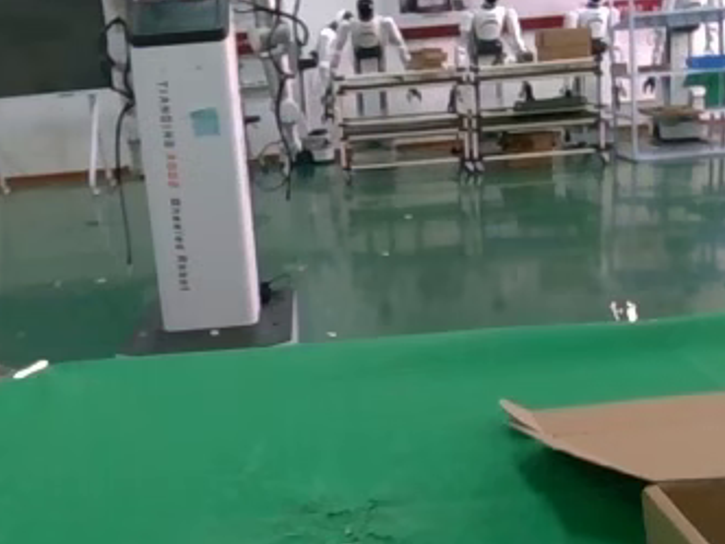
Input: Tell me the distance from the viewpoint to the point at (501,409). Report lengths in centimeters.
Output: 74.0 centimeters
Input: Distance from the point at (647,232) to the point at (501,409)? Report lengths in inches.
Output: 142.3 inches
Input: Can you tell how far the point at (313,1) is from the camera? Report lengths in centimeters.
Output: 644.7 centimeters
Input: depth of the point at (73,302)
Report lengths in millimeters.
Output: 3799 millimeters
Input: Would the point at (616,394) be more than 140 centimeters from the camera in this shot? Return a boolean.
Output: False
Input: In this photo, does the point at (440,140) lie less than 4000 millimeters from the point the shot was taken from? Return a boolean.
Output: False
